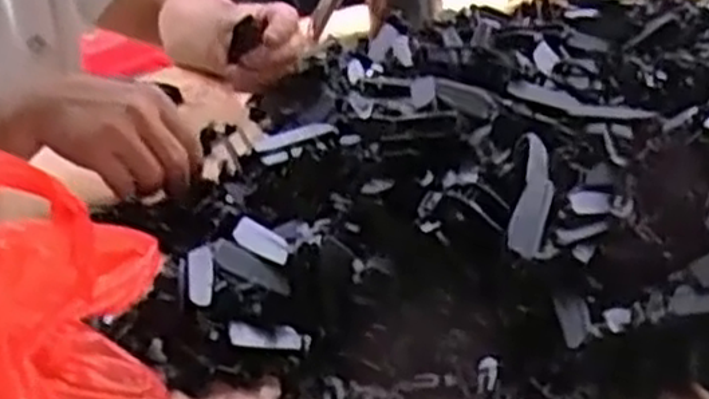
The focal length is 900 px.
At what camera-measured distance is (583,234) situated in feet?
1.685

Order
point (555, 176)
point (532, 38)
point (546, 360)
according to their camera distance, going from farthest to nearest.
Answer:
point (532, 38) > point (555, 176) > point (546, 360)

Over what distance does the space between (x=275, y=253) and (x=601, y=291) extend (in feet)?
0.658

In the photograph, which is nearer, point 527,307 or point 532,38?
point 527,307

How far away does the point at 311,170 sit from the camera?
637mm

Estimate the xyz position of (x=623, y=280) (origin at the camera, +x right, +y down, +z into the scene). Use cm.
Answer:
(15.4, 4.6, 50.4)

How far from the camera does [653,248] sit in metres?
0.513

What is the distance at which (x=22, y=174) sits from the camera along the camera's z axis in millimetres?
434

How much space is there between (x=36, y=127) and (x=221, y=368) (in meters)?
0.265

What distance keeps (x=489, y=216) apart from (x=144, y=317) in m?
0.228

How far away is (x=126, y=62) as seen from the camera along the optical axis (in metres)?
1.773

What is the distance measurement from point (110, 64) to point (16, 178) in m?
1.383

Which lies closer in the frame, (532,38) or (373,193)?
(373,193)

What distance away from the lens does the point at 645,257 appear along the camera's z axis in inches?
20.08

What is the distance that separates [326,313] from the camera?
0.546 m

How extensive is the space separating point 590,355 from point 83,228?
272 mm

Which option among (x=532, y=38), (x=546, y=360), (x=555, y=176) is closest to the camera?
(x=546, y=360)

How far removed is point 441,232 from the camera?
55.1cm

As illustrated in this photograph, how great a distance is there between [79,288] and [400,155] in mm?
221

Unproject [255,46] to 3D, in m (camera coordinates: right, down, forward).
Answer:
(-0.084, -0.131, 0.781)

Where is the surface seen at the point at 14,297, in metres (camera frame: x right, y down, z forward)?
(-0.156, 0.046, 0.430)

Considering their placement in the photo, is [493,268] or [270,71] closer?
[493,268]

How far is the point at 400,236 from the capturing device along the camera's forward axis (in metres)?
0.570
